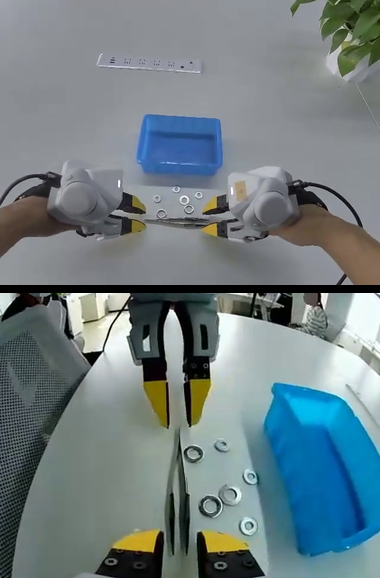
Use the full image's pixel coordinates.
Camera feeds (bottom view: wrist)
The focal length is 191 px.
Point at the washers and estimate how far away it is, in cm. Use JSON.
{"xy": [209, 507], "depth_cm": 14.7}
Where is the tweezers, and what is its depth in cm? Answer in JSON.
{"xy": [183, 497], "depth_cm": 15.1}
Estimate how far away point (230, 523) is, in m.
0.14
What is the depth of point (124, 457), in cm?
17.3
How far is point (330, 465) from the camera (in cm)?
17.3
